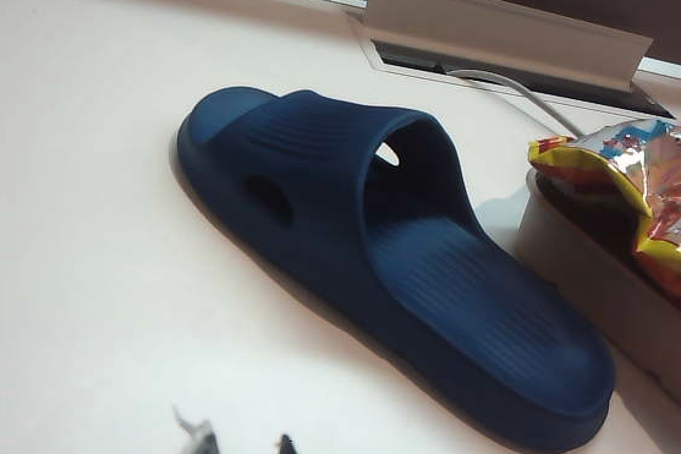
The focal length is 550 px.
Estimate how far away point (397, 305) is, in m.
0.250
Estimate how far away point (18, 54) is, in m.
0.378
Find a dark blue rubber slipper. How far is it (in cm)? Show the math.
Position in the image: (383, 238)
Opposite edges: (223, 89), (611, 393)
Size in pixels = sqrt((611 - 223)**2 + (393 - 89)**2) = 493 px
Real size ~ 26.7 cm
Depth = focal length * real size / size in pixels = 550 * 26.7 / 493 = 29.8 cm
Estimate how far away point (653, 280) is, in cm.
27.7
